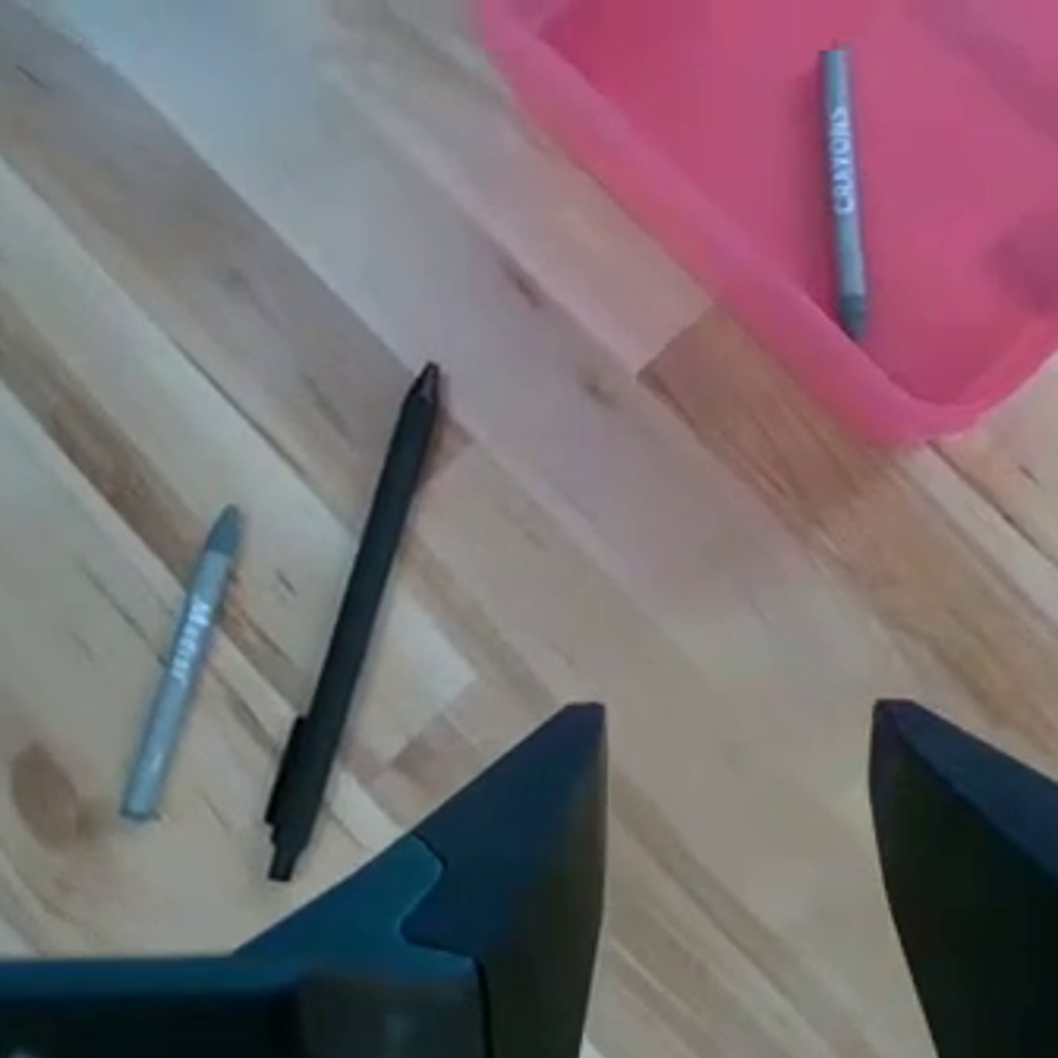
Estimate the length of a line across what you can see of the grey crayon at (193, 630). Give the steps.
Actual size: about 8.8 cm
Opposite edges: (133, 820), (233, 508)
Size in the image = sqrt((233 - 133)^2 + (820 - 508)^2) = 328 px
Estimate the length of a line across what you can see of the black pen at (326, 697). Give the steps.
Actual size: about 14.5 cm
Opposite edges: (272, 878), (428, 366)
Size in the image = sqrt((428 - 272)^2 + (878 - 366)^2) = 535 px
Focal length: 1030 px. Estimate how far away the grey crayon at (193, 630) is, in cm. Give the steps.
Depth = focal length * actual size / size in the image = 1030 * 8.8 / 328 = 27.6 cm
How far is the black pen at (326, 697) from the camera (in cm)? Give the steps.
Depth = focal length * actual size / size in the image = 1030 * 14.5 / 535 = 27.9 cm
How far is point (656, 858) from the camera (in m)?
0.27
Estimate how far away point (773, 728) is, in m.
0.28
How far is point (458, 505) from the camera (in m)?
0.29
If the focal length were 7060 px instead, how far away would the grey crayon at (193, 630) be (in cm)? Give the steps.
Depth = focal length * actual size / size in the image = 7060 * 8.8 / 328 = 189.4 cm
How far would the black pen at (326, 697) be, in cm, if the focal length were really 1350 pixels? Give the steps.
Depth = focal length * actual size / size in the image = 1350 * 14.5 / 535 = 36.6 cm
